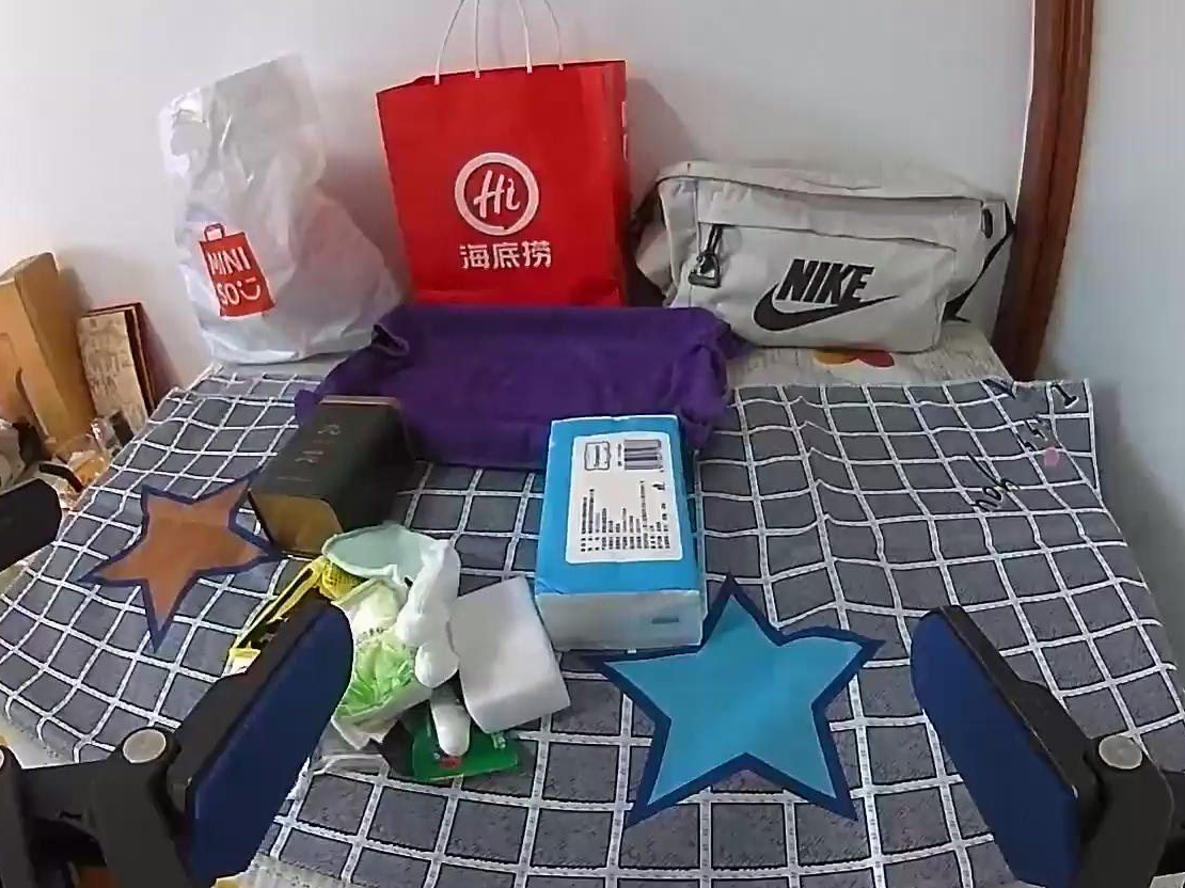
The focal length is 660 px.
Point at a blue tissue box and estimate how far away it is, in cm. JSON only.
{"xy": [616, 551], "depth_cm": 35.6}
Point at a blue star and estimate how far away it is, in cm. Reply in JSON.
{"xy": [740, 700], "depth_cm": 33.0}
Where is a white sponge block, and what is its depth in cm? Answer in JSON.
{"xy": [509, 671], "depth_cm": 31.9}
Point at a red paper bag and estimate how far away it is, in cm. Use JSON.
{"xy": [509, 175], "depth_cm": 59.2}
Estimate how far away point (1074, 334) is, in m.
0.638
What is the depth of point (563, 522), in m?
0.378
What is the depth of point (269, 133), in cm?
50.7
